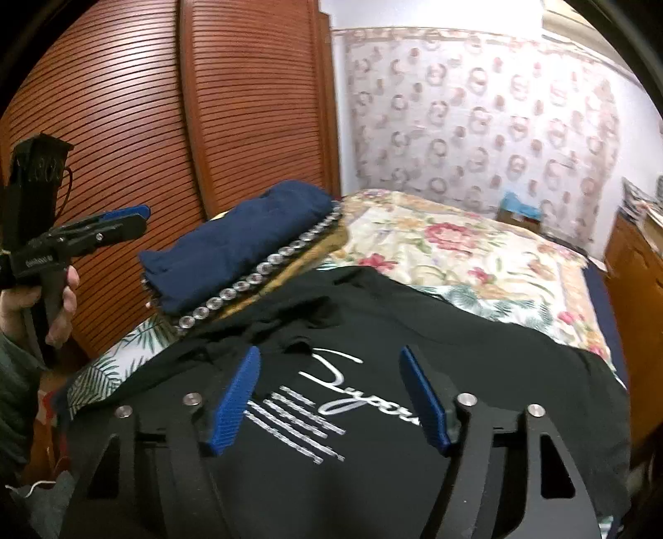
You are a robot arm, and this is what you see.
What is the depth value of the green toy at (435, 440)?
Can't see any green toy.
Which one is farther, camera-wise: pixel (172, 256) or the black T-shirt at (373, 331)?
Pixel (172, 256).
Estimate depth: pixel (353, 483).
Approx. 169 millimeters.
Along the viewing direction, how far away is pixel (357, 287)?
Approx. 379 millimeters.
